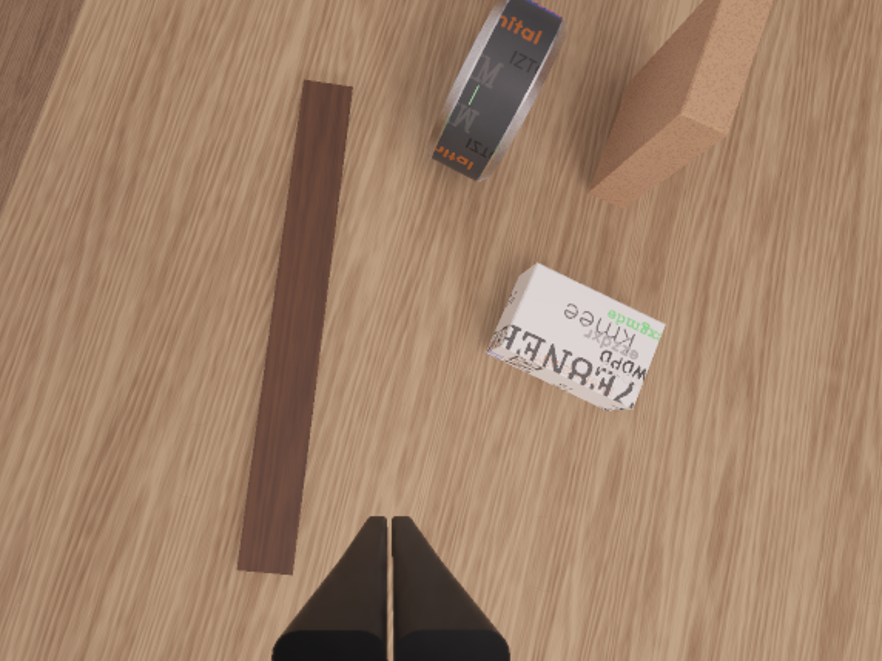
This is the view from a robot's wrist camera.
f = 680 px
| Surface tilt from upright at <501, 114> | 49° |
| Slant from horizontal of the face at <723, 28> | 0° |
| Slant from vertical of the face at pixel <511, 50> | 83° |
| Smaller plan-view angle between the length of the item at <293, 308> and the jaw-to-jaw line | 83° |
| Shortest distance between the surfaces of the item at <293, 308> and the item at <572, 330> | 8.6 cm |
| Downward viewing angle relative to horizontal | 77° |
